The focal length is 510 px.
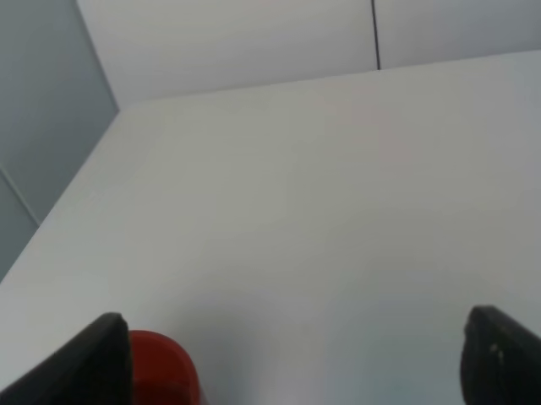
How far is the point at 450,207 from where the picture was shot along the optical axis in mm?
404

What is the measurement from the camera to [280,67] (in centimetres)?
69.3

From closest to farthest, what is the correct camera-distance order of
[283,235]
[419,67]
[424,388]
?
[424,388]
[283,235]
[419,67]

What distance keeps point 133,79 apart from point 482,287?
575 millimetres

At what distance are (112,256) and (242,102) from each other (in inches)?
10.76

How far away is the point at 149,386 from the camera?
0.991 feet

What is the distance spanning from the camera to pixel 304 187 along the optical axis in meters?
0.462

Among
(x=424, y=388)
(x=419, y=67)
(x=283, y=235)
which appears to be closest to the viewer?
(x=424, y=388)

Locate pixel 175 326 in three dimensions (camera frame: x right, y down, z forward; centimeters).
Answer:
(-6.6, 8.9, 36.2)

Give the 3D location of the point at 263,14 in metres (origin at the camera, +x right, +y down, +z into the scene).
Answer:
(-0.008, -0.233, 0.650)

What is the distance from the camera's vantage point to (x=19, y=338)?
38.3 centimetres

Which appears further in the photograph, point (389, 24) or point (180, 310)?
point (389, 24)

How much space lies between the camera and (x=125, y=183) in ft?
1.733

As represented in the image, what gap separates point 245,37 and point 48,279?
1.315ft

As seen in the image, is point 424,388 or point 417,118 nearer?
point 424,388

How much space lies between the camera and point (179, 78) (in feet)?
2.397

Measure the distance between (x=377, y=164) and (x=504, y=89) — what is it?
174 millimetres

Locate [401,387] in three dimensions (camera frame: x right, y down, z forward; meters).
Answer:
(0.075, 0.107, 0.293)

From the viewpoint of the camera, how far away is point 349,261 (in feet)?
1.240

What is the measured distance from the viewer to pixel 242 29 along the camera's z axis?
0.668m

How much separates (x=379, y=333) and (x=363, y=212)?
121 millimetres

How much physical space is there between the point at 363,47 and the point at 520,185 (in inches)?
12.51

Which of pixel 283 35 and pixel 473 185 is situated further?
pixel 283 35
